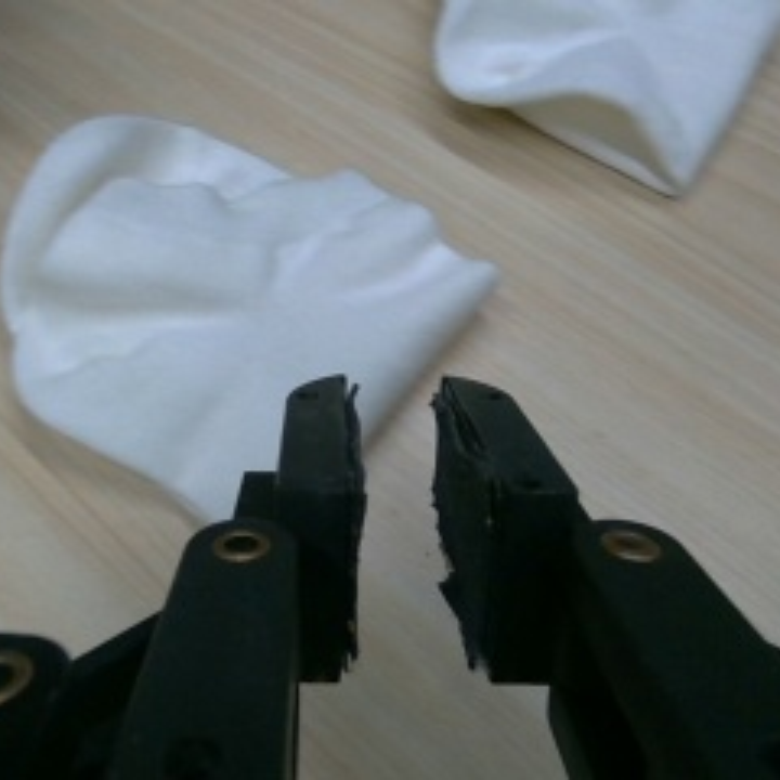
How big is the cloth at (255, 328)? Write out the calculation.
True size ≈ 9.2 cm
Edges: (26, 188), (389, 410)
Apparent size = √((389 - 26)² + (410 - 188)²) = 426 px
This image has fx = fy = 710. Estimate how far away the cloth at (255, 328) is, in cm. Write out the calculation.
Depth = focal length · true size / apparent size = 710 · 9.2 / 426 = 15.3 cm
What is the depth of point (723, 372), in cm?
15.9
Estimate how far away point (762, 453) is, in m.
0.150
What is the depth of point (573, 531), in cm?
7.3
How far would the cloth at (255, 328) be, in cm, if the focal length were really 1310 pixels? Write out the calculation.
Depth = focal length · true size / apparent size = 1310 · 9.2 / 426 = 28.3 cm
